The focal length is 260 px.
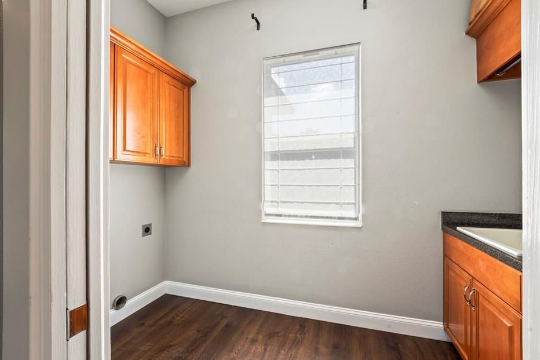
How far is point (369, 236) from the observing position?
2.08 m

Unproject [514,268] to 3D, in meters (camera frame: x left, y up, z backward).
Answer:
(-1.02, -0.37, -1.04)

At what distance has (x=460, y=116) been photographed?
6.10ft

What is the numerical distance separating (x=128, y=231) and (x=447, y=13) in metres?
3.12

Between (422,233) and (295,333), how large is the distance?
4.11 feet

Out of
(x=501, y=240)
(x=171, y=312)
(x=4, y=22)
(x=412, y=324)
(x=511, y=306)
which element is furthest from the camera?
(x=171, y=312)

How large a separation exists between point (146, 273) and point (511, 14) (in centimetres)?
329

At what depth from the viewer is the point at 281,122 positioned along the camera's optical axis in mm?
2350

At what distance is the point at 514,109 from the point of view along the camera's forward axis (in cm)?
175

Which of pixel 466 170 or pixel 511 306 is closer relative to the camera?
pixel 511 306

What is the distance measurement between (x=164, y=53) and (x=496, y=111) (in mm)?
3022

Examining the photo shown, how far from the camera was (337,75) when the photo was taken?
2.18 metres

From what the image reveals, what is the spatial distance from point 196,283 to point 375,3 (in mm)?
2993

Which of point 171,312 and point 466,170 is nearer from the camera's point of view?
point 466,170

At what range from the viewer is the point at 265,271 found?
238 centimetres

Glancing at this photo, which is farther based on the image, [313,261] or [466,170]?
[313,261]

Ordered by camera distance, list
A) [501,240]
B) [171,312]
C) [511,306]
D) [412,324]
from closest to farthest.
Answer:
[511,306]
[501,240]
[412,324]
[171,312]

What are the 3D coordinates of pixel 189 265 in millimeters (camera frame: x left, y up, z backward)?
(822, -878, -2656)

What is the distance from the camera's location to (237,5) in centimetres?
248

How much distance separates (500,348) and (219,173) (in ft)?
7.37

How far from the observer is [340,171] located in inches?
85.9

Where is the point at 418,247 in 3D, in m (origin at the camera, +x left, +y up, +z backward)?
(-1.15, -0.52, -1.96)

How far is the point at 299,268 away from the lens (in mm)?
2270
